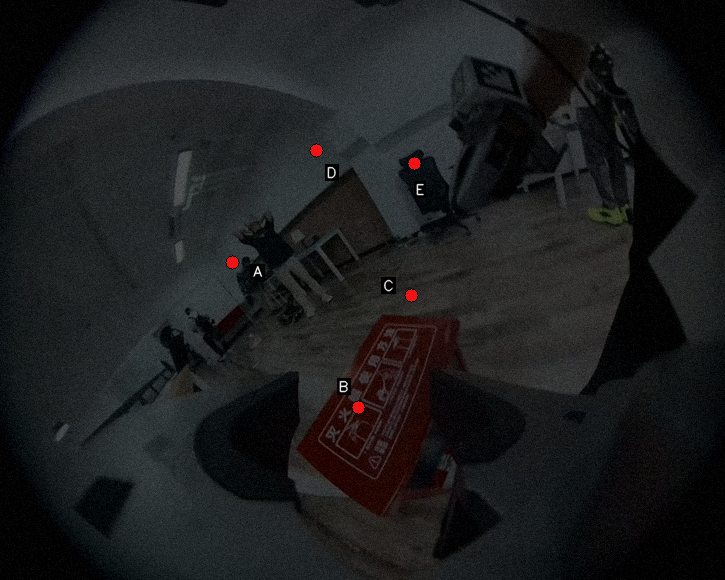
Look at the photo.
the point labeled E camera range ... 1.9 m
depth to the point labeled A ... 4.8 m
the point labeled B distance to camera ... 0.3 m
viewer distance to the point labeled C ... 1.4 m
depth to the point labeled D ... 2.2 m
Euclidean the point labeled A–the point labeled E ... 5.9 m
